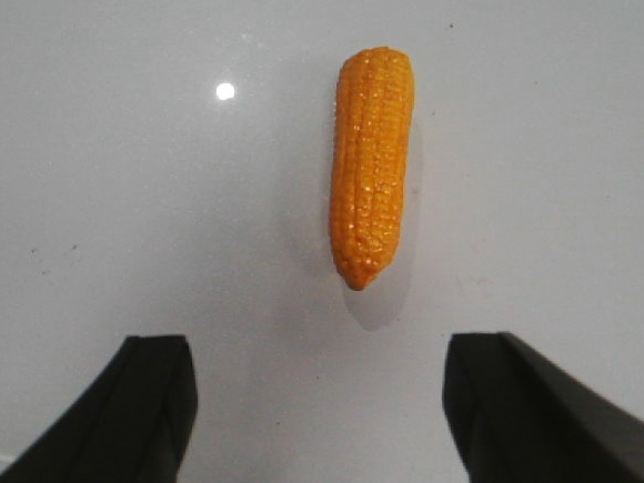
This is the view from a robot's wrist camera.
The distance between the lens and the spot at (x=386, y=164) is 28cm.
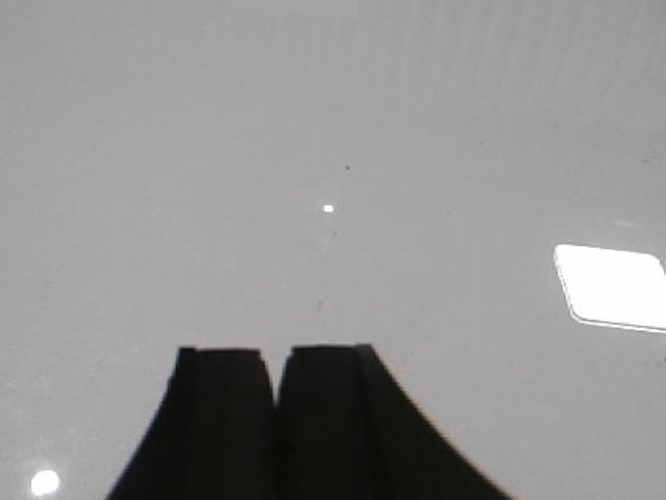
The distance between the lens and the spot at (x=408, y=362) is 33cm.
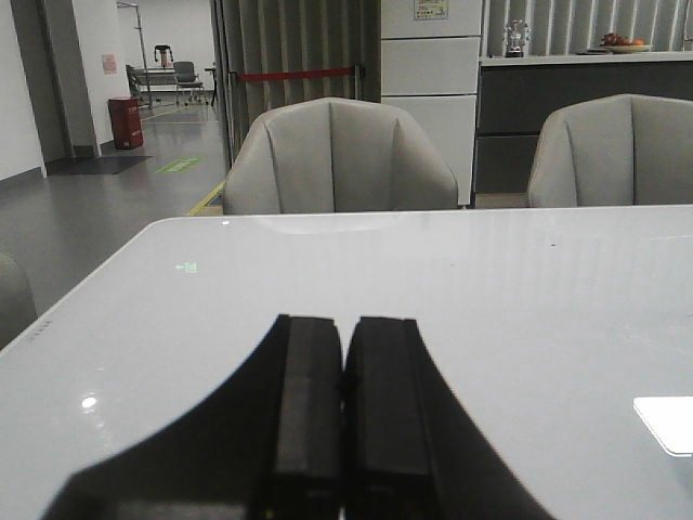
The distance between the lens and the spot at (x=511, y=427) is 39cm.
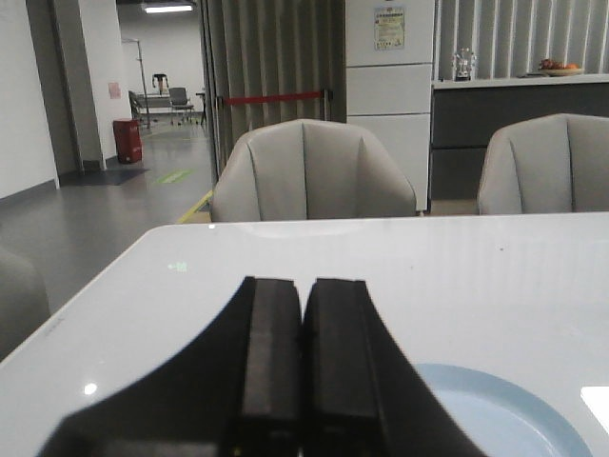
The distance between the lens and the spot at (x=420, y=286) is 62cm.
